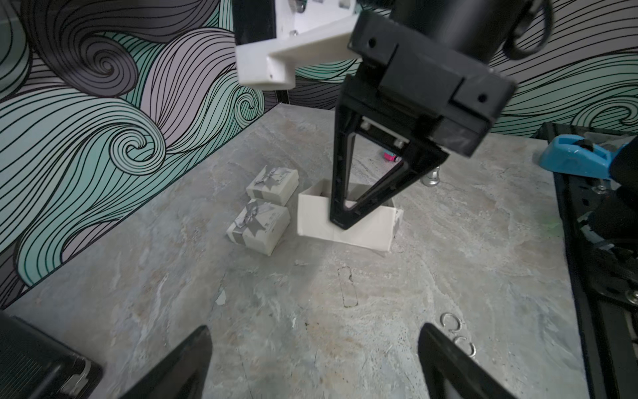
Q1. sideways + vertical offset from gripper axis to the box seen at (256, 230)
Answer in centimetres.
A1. left: 9.2, down: 10.7

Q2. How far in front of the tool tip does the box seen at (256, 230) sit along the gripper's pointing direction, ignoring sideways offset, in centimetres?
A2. 23.4

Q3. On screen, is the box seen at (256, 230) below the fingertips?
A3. no

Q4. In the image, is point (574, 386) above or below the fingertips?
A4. below

